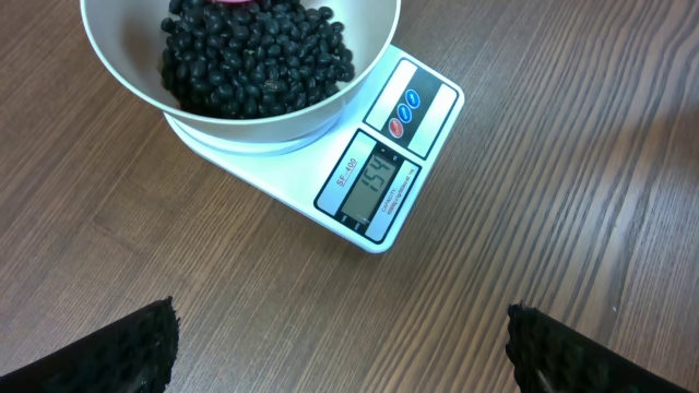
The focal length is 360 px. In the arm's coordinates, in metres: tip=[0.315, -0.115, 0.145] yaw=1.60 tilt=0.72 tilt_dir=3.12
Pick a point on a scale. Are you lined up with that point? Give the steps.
Scale: pixel (345, 174)
Spot straight below the gripper: (338, 303)
Gap right in the picture ≈ 0.003 m
Gap up in the picture ≈ 0.089 m
Picture right, in the arm's axes = (cos(yaw), sin(yaw)) = (cos(1.60), sin(1.60)) = (-0.029, 1.000)
Picture up, in the arm's axes = (-sin(yaw), cos(yaw)) = (-1.000, -0.029)
Move = gap right × picture right + gap up × picture up = 0.003 × (-0.029, 1.000) + 0.089 × (-1.000, -0.029) = (-0.089, 0.000) m
New position = tip + move = (0.315, -0.115) + (-0.089, 0.000) = (0.226, -0.115) m
Distance to move = √((-0.089)² + 0.000²) = 0.089 m
Lined up (within 0.02 m)? 0.089 ≥ 0.02, so no
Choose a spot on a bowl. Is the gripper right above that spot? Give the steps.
Bowl: pixel (127, 36)
Spot straight below the gripper: (338, 303)
Gap right in the picture ≈ -0.126 m
Gap up in the picture ≈ 0.149 m
Picture right, in the arm's axes = (cos(yaw), sin(yaw)) = (cos(1.60), sin(1.60)) = (-0.029, 1.000)
Picture up, in the arm's axes = (-sin(yaw), cos(yaw)) = (-1.000, -0.029)
Move = gap right × picture right + gap up × picture up = -0.126 × (-0.029, 1.000) + 0.149 × (-1.000, -0.029) = (-0.145, -0.130) m
New position = tip + move = (0.315, -0.115) + (-0.145, -0.130) = (0.170, -0.245) m
Distance to move = √((-0.145)² + (-0.130)²) = 0.195 m
Lined up (within 0.02 m)? 0.195 ≥ 0.02, so no
